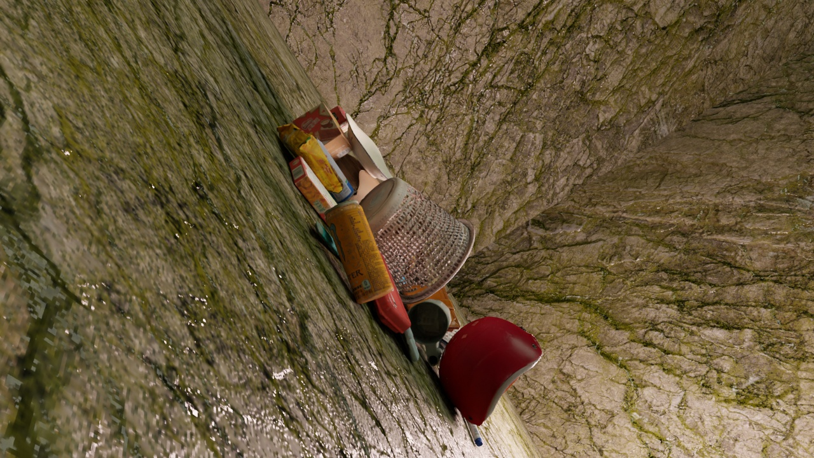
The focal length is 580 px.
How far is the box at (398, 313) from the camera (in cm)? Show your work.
Edges: (385, 263), (415, 362)
Real span parallel to the image plane ~ 18.0 cm
Span in pixels = sqrt((415 - 385)**2 + (362 - 263)**2) = 103 px
Distance from the camera = focal length * real span / span in pixels = 580 * 18.0 / 103 = 101.4 cm
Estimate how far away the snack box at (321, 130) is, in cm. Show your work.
Edges: (306, 112), (347, 153)
Real span parallel to the image plane ~ 12.3 cm
Span in pixels = sqrt((347 - 306)**2 + (153 - 112)**2) = 58 px
Distance from the camera = focal length * real span / span in pixels = 580 * 12.3 / 58 = 123.0 cm
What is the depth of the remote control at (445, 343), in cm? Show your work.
Edges: (453, 327), (431, 365)
Real span parallel to the image plane ~ 9.5 cm
Span in pixels = sqrt((453 - 431)**2 + (365 - 327)**2) = 44 px
Distance from the camera = focal length * real span / span in pixels = 580 * 9.5 / 44 = 125.2 cm
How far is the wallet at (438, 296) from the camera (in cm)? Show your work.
Edges: (440, 288), (459, 328)
Real span parallel to the image plane ~ 9.8 cm
Span in pixels = sqrt((459 - 440)**2 + (328 - 288)**2) = 44 px
Distance from the camera = focal length * real span / span in pixels = 580 * 9.8 / 44 = 129.2 cm
